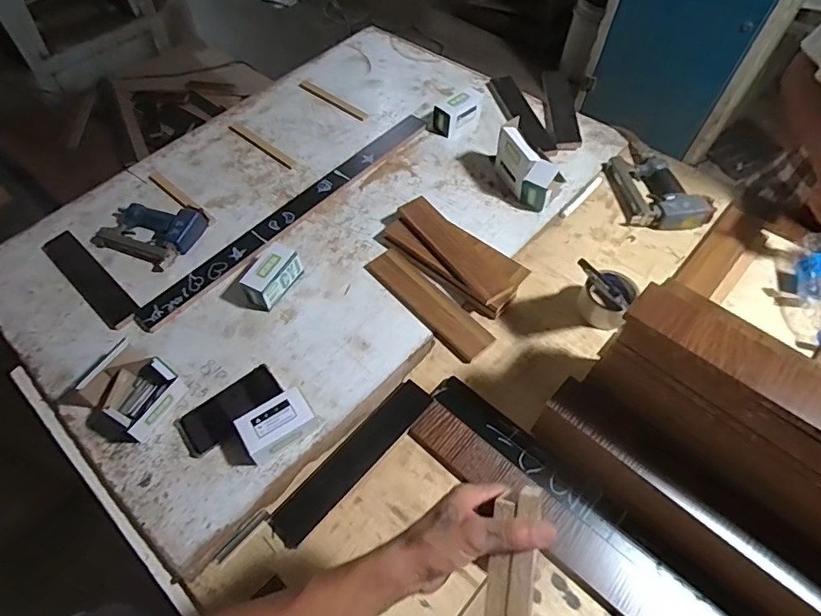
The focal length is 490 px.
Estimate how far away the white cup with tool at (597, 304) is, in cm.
85.3
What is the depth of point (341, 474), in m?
0.733
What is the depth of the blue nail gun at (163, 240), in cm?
100.4
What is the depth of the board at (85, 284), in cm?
95.3
